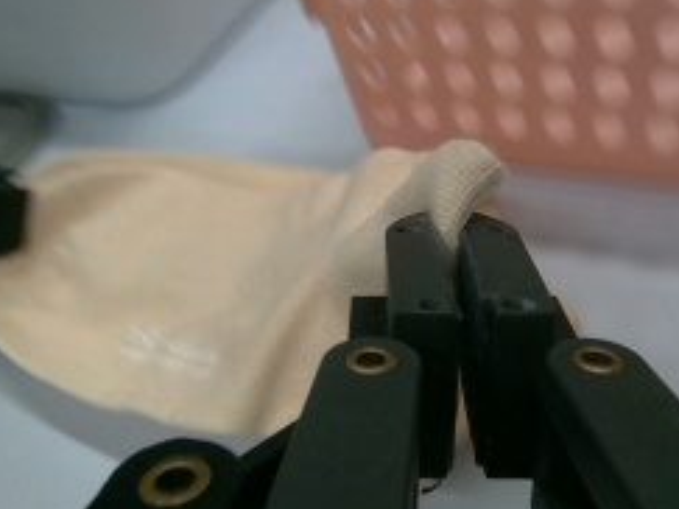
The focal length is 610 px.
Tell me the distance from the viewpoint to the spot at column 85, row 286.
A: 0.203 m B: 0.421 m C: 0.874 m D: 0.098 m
A
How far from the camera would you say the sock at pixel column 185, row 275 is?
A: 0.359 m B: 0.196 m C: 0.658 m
B
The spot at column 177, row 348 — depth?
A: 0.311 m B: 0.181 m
B
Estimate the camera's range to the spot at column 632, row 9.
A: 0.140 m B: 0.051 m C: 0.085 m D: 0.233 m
A
